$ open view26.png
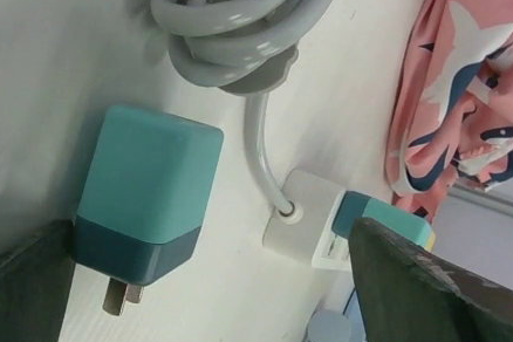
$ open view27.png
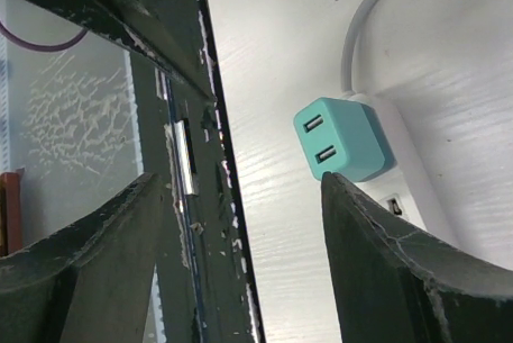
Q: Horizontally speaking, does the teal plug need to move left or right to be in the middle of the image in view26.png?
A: right
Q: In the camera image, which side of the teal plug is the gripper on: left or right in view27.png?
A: left
